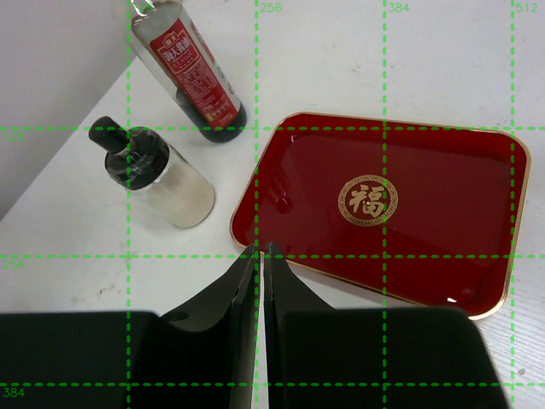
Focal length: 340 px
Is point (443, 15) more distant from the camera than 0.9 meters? No
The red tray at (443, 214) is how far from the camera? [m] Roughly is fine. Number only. 0.29
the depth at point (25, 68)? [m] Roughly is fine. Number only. 0.53
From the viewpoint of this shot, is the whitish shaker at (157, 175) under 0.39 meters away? Yes
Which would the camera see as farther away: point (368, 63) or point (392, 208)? point (368, 63)
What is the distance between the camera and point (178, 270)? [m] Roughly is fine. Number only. 0.36
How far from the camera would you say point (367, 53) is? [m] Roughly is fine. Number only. 0.41
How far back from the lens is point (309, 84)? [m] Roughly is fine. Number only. 0.42
